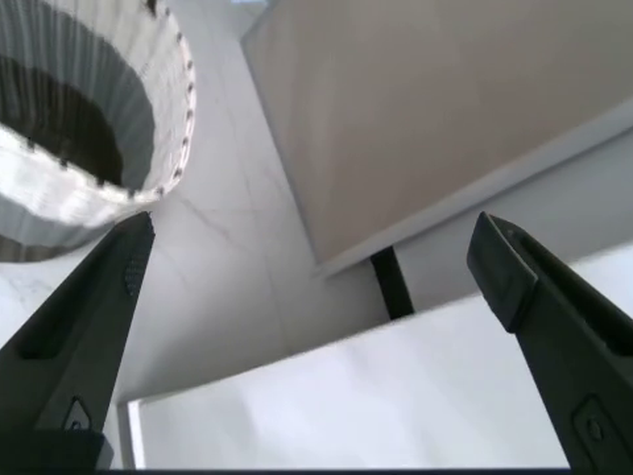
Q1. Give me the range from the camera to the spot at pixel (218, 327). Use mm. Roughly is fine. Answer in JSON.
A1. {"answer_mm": 980}

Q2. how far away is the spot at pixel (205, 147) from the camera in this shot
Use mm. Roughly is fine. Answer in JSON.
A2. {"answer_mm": 1122}

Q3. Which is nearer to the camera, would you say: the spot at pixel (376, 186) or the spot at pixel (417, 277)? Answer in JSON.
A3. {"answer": "spot at pixel (376, 186)"}

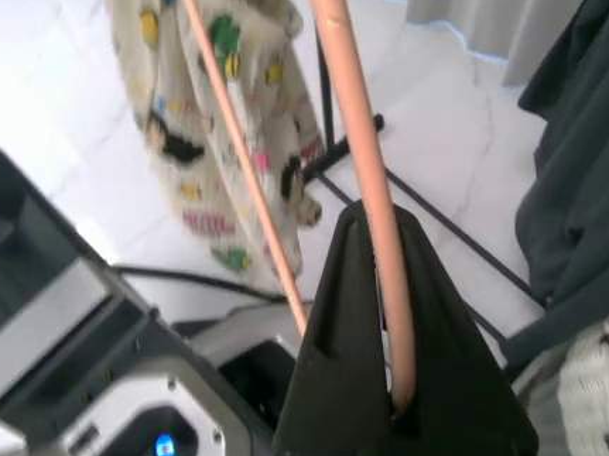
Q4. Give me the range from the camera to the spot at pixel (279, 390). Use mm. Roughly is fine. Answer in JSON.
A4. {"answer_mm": 803}

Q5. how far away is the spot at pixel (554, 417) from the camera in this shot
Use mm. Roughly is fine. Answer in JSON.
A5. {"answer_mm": 704}

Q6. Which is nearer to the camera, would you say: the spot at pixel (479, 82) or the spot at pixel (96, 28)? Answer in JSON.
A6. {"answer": "spot at pixel (479, 82)"}

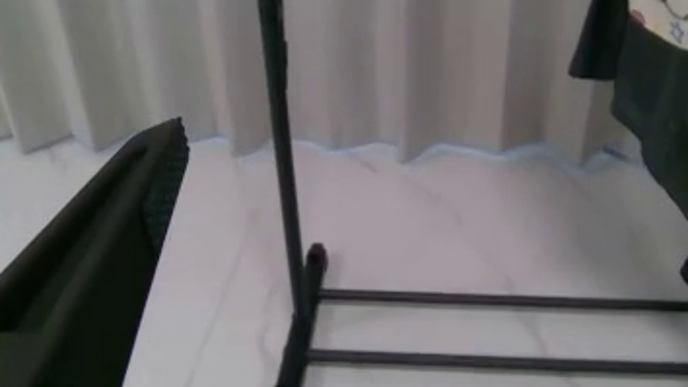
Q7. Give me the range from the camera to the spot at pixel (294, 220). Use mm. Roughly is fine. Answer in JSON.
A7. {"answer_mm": 943}

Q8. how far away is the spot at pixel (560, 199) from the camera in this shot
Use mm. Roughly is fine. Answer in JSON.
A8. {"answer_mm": 1389}

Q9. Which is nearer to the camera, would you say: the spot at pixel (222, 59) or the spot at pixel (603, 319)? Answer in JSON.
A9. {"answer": "spot at pixel (603, 319)"}

